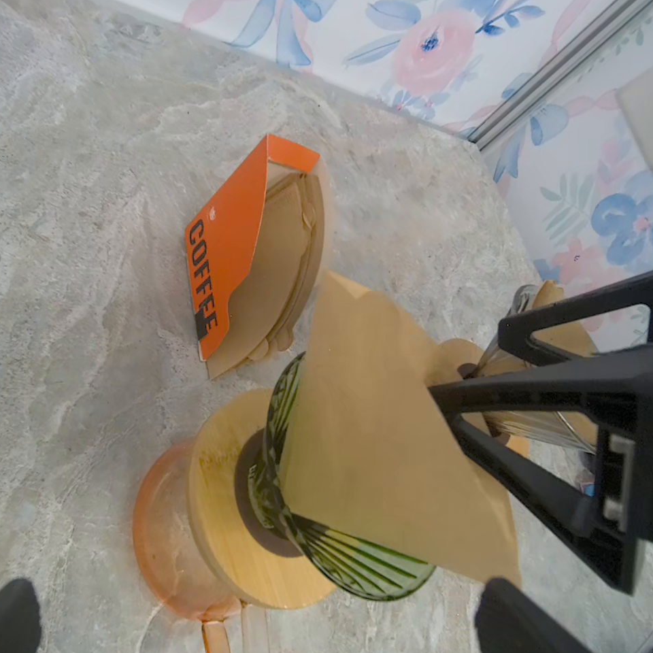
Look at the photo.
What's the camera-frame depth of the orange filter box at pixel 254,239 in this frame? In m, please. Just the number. 0.301
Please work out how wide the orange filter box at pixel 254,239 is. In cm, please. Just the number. 11.1
